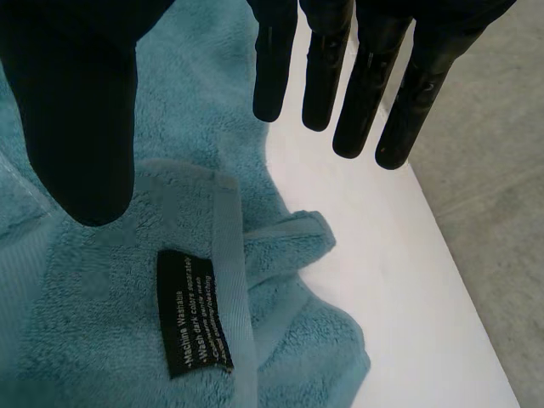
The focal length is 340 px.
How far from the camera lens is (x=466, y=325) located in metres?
0.448

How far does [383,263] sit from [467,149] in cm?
32.0

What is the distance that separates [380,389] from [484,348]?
0.899 feet

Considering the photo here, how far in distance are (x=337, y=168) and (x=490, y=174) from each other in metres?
0.299

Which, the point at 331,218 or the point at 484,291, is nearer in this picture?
the point at 331,218

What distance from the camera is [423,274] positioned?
429 millimetres

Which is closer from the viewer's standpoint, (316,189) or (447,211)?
(316,189)

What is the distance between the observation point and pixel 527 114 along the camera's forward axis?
1.652 feet

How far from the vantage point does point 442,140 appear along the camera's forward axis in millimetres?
591

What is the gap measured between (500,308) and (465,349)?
119mm

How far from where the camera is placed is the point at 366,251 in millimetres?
356

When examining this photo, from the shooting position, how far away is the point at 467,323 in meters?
0.455

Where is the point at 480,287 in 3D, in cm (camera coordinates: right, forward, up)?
(32.2, 50.5, -13.2)

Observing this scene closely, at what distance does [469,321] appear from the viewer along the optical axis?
463 millimetres

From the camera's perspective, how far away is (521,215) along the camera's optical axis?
1.591ft

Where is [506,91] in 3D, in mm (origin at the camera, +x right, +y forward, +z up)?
(380, 531, 176)

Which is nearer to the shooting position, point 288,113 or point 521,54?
point 288,113
